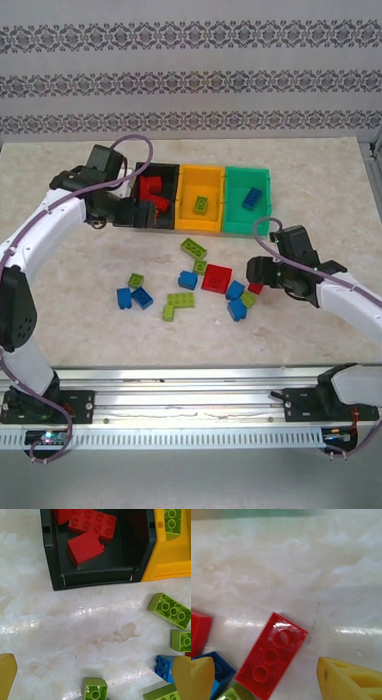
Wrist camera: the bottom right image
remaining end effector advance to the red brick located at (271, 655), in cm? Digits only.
3
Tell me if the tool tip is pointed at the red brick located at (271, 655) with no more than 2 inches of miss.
yes
